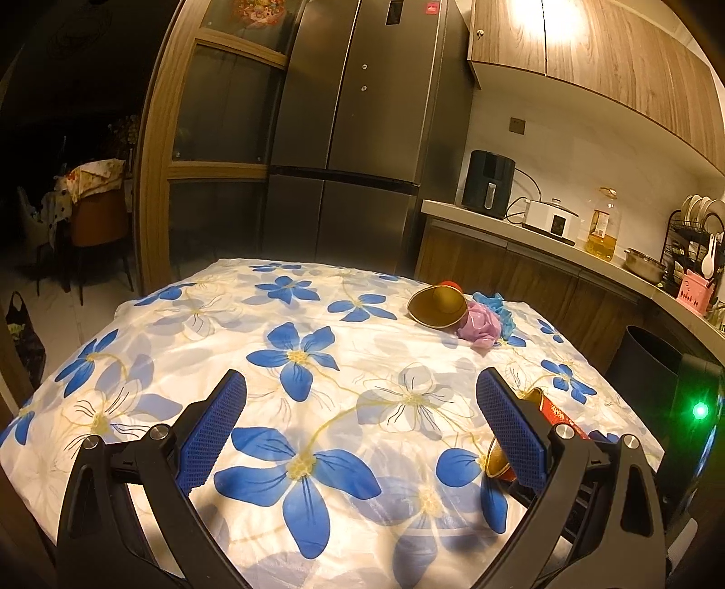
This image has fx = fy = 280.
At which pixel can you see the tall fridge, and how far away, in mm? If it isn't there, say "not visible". <354, 136>, 906 mm
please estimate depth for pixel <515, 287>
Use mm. 898
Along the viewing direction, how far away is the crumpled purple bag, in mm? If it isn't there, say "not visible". 341
